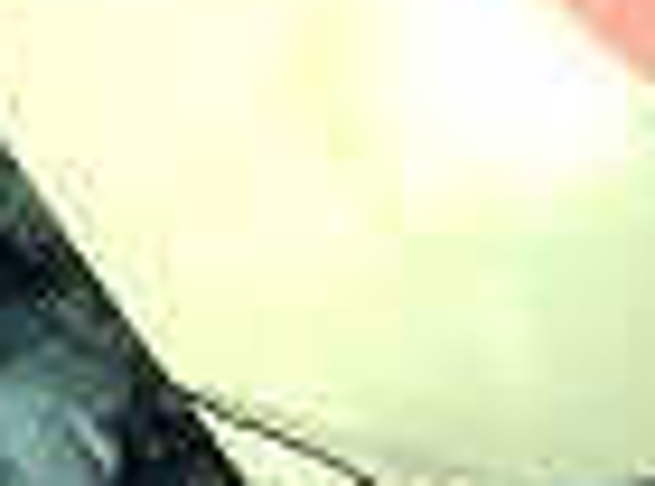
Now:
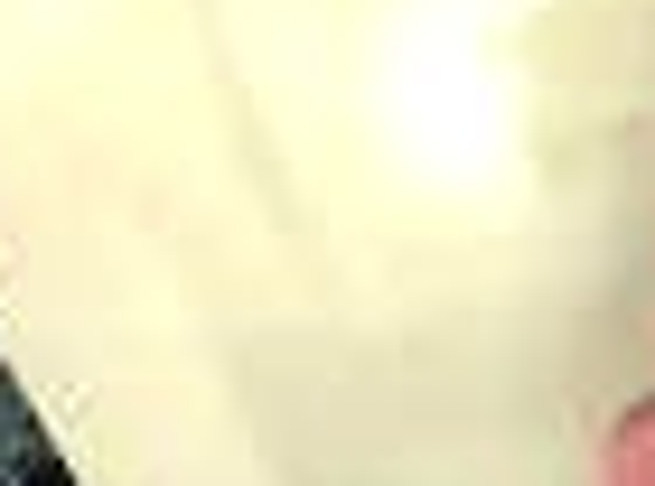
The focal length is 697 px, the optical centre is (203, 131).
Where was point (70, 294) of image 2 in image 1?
out of view
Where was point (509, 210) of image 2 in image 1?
out of view
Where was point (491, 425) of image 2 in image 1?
out of view
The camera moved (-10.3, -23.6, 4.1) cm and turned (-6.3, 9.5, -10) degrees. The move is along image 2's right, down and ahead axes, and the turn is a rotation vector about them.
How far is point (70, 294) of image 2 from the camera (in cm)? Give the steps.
Match in image 1: out of view, so can't triangulate
Depth by eye ≈ 30.6 cm
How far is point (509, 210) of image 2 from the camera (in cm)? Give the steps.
Match in image 1: out of view, so can't triangulate
Depth by eye ≈ 18.0 cm
